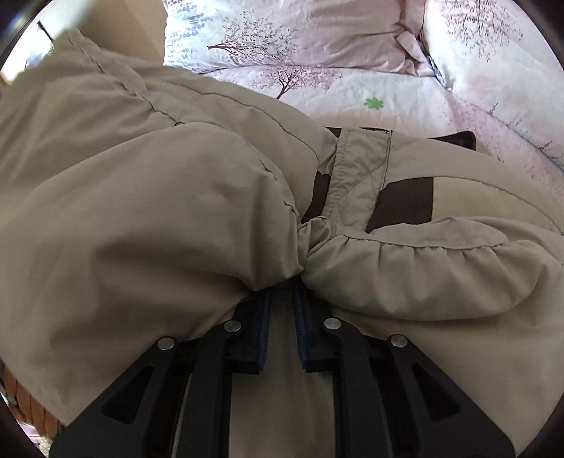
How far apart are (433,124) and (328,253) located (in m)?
0.207

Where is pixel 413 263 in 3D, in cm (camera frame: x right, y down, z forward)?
(6.1, 1.5, 8.5)

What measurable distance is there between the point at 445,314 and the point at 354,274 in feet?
0.168

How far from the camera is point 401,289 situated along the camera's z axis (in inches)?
3.33

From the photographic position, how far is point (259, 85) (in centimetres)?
25.0

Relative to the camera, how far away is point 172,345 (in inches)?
2.49

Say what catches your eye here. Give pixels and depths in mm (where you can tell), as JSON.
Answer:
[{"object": "large beige padded jacket", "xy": [148, 218]}, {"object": "gathered cuff", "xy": [432, 271], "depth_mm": 80}]

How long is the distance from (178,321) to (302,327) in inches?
2.06

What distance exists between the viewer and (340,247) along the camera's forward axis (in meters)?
0.099

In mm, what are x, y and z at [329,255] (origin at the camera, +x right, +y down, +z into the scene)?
(23, 12, 99)

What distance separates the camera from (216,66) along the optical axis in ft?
0.918

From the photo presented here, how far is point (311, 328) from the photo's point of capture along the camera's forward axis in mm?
77

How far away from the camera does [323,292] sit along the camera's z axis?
0.327ft

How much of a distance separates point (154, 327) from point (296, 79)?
30.2cm

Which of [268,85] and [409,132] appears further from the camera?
[268,85]

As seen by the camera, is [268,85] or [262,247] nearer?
[262,247]

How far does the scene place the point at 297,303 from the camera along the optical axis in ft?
0.306

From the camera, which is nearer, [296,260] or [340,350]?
[340,350]
